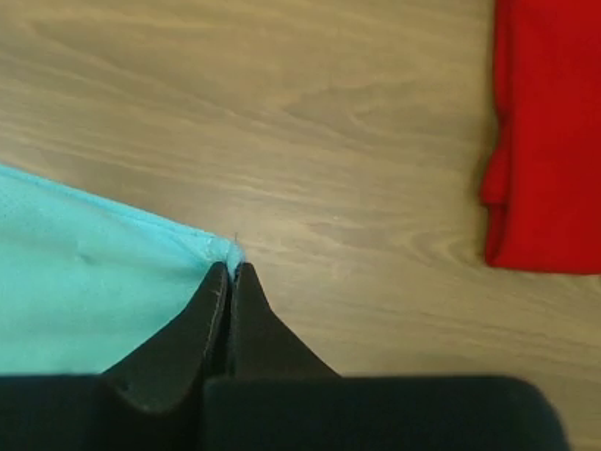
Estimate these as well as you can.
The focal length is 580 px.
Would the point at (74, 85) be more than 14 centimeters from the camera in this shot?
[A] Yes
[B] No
[A] Yes
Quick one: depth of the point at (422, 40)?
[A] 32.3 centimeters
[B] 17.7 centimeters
[A] 32.3 centimeters
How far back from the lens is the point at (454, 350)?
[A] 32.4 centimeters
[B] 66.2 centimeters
[A] 32.4 centimeters
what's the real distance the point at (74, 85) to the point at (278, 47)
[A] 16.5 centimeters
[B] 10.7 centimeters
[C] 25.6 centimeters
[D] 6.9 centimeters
[B] 10.7 centimeters
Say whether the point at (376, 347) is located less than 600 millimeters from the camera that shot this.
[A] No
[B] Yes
[B] Yes
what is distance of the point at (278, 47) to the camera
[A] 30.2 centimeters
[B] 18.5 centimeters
[A] 30.2 centimeters
